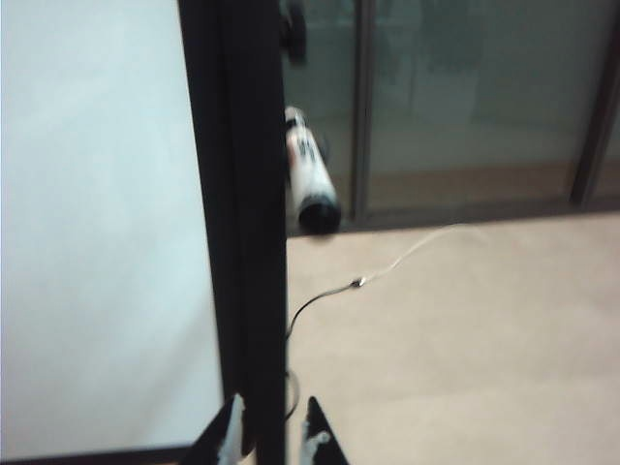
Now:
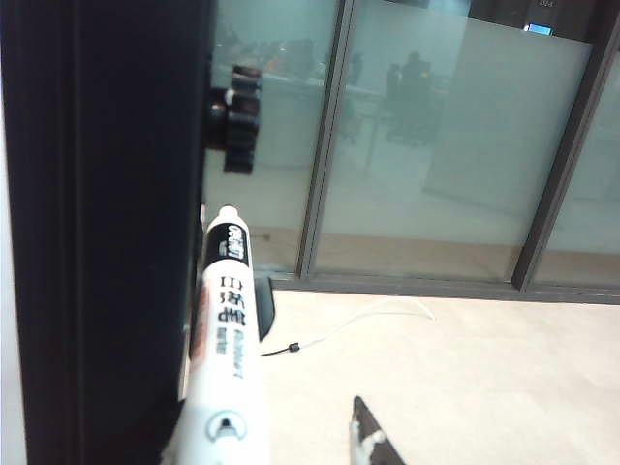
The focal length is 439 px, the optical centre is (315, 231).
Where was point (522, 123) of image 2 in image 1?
[567, 32]
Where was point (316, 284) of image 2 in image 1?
[371, 225]
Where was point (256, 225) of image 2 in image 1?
hidden
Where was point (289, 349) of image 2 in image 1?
[352, 285]
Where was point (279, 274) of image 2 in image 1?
hidden
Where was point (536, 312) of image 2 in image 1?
[598, 226]
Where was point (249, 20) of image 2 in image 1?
out of view
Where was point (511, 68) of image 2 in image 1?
out of view
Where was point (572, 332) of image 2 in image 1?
out of view
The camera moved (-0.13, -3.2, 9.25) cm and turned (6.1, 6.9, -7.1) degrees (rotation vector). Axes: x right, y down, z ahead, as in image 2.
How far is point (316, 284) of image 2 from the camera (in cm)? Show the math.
In image 1: (371, 225)
Lens distortion: small
Corrected for the turn = (371, 225) rotated by (-6.1, -6.9, 7.1) degrees = (315, 275)
Parallax in y = 275 - 284 = -9 px, too small to triangulate
Estimated depth ≈ 193.8 cm
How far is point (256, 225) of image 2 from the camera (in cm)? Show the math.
In image 1: hidden, so can't triangulate
Estimated depth ≈ 185.5 cm
